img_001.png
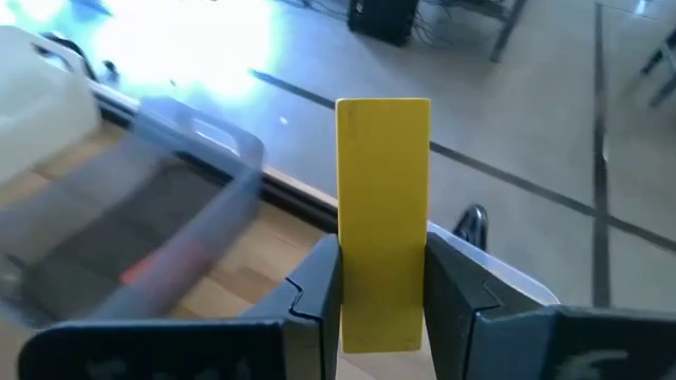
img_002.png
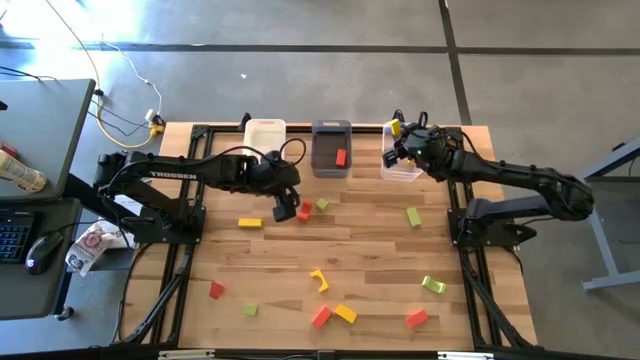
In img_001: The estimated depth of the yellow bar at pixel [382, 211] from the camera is 94 millimetres.
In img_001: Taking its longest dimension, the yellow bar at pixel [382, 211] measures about 72 millimetres.
